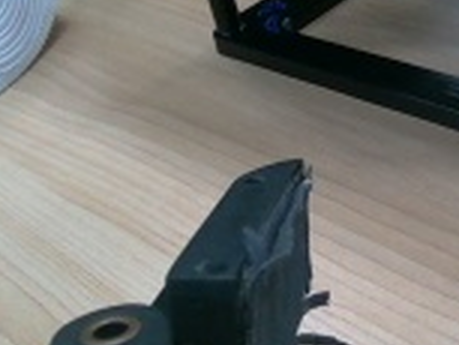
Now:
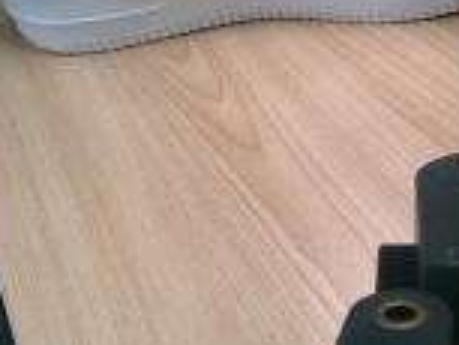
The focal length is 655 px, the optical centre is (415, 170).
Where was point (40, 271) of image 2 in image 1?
out of view
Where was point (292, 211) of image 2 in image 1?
out of view
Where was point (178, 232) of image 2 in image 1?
out of view
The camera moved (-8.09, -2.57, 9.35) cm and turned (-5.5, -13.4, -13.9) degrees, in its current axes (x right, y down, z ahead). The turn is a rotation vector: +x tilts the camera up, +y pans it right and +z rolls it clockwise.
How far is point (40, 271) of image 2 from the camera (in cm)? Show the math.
Match in image 1: out of view, so can't triangulate
Estimated depth: about 22.2 cm
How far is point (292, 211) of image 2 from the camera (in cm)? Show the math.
Match in image 1: out of view, so can't triangulate
Estimated depth: about 23.2 cm
